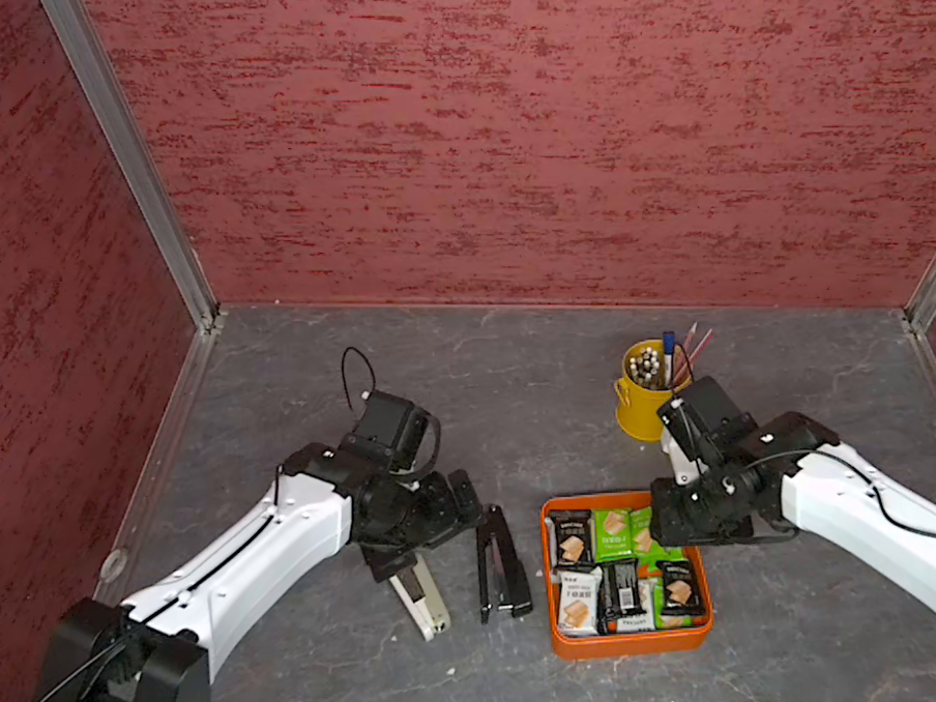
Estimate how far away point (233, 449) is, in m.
1.060
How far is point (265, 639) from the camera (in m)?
0.895
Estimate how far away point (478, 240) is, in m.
1.165
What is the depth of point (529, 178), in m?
1.073
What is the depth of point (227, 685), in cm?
85.7
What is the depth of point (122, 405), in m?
1.040
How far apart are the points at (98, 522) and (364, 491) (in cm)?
57.0
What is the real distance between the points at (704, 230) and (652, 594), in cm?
56.3
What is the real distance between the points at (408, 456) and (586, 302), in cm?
63.1
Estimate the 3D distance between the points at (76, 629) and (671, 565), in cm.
65.8
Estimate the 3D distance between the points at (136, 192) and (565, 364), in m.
0.667
